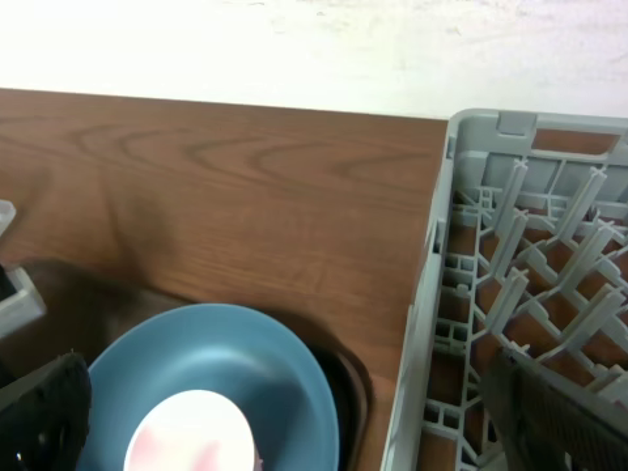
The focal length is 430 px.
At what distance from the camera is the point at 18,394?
0.227 ft

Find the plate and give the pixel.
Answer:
[261, 360]

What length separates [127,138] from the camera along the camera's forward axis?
1.885ft

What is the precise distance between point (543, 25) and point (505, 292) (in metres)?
0.281

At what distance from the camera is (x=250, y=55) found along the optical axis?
52.6 cm

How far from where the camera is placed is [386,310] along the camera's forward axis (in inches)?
14.89

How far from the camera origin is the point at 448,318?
1.153 ft

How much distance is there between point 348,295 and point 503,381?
0.297m

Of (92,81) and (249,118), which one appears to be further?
(92,81)

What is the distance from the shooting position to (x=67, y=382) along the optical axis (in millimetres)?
84

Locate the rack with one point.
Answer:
(573, 236)

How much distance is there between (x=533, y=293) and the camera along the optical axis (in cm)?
36.5

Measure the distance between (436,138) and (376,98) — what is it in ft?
0.290

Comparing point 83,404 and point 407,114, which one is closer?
point 83,404

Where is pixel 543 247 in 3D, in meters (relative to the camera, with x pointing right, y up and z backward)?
(0.199, -0.011, -0.384)

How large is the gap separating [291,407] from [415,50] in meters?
0.384

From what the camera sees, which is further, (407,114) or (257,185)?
(407,114)

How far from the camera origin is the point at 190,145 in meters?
0.547

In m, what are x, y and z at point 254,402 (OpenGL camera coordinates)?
(-0.047, -0.132, -0.332)
